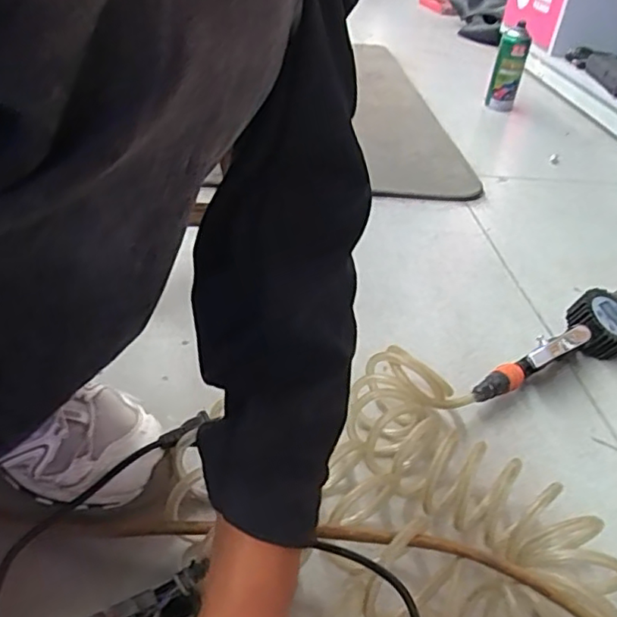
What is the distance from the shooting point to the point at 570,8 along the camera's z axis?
1.59 metres

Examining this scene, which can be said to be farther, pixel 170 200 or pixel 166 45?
pixel 170 200

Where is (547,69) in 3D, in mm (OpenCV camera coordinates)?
(643, -643, 1624)

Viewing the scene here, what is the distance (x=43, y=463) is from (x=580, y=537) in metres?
0.39

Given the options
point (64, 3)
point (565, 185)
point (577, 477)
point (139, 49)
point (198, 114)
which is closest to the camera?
point (64, 3)

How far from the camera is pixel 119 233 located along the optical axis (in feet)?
0.77

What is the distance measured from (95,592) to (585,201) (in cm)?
106.7

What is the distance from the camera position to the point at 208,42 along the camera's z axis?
166mm

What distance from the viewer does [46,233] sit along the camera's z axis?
22.3 centimetres

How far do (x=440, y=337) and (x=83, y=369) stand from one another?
1.453 feet

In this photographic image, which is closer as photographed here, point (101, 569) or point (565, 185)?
point (101, 569)

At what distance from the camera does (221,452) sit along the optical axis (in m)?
0.32

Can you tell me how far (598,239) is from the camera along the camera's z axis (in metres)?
0.98

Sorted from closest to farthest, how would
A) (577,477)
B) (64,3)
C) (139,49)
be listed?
(64,3) < (139,49) < (577,477)

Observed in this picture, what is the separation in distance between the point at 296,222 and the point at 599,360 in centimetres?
51.6

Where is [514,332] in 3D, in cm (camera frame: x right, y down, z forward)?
(24.4, 2.8, 71.4)

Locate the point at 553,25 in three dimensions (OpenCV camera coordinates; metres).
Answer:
(0.660, -0.762, 1.627)

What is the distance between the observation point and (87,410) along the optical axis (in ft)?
1.52

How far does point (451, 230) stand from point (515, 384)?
365 mm

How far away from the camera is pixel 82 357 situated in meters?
0.32

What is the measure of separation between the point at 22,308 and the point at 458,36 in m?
2.32

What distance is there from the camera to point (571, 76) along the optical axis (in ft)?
5.05
